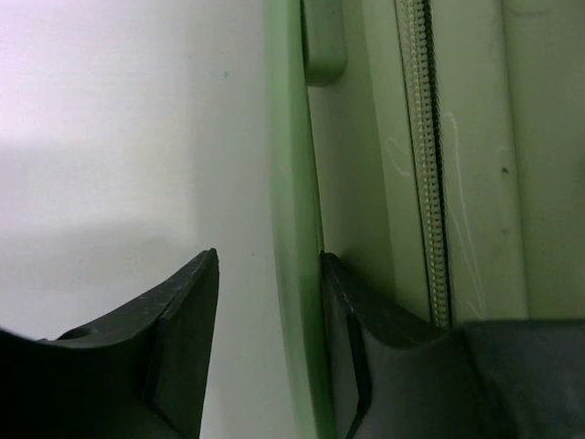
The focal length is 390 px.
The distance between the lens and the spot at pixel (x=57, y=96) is 17.9 centimeters.
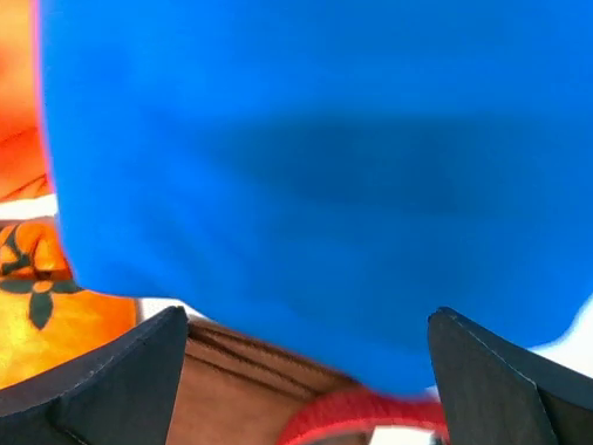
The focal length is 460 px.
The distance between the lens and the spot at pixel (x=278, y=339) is 26.8 centimeters.
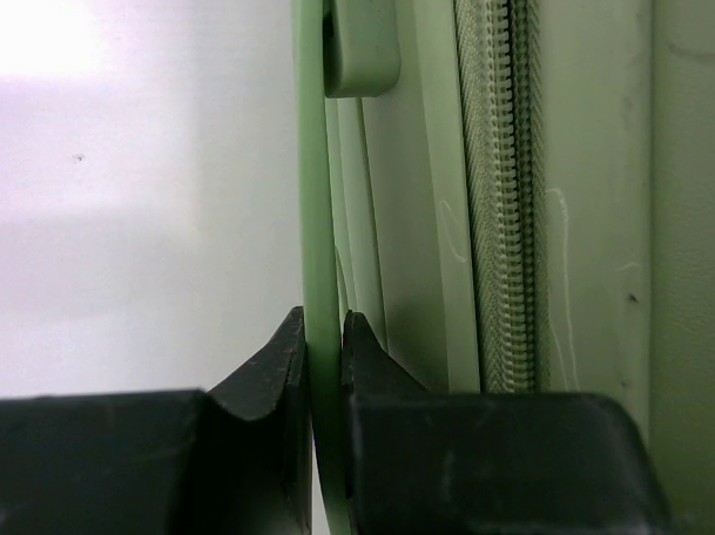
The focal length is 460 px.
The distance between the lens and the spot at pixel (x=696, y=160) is 6.2 centimeters.
